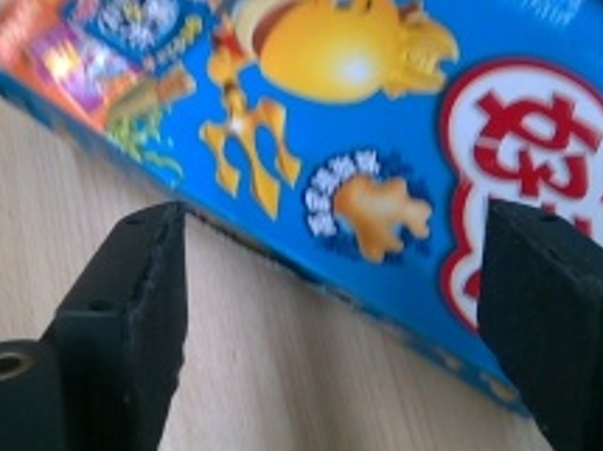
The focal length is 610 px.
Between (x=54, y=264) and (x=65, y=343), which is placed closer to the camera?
(x=65, y=343)

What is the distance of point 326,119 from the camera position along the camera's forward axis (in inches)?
5.55

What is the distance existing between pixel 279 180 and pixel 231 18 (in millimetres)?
44

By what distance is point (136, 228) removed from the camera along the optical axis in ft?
0.30

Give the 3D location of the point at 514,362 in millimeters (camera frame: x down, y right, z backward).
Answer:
(20, 31, -90)

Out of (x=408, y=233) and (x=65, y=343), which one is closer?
(x=65, y=343)

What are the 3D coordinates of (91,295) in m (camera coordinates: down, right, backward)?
(0.008, -0.025, -0.071)

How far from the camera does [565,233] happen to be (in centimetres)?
8.8

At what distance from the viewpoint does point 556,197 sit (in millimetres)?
138

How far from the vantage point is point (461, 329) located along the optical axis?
130 mm

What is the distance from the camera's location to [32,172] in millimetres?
174

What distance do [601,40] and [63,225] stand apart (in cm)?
15.0

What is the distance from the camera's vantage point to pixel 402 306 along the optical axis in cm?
13.0

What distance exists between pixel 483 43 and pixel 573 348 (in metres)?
0.10

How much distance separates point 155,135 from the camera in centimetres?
13.4

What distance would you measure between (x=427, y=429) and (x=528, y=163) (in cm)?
6.8

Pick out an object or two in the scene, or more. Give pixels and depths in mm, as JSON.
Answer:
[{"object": "snack box", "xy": [363, 93], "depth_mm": 144}]
